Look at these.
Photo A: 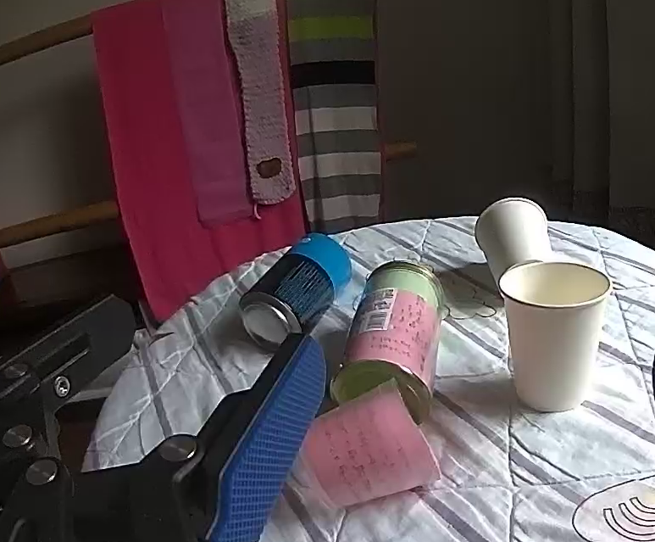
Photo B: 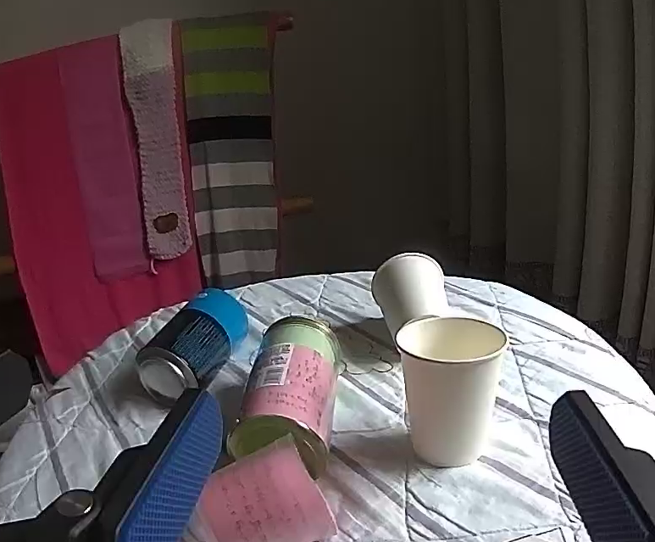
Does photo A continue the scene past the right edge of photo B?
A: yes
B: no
B: no
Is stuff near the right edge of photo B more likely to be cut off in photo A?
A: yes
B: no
A: yes
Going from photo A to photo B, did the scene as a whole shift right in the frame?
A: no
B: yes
A: no
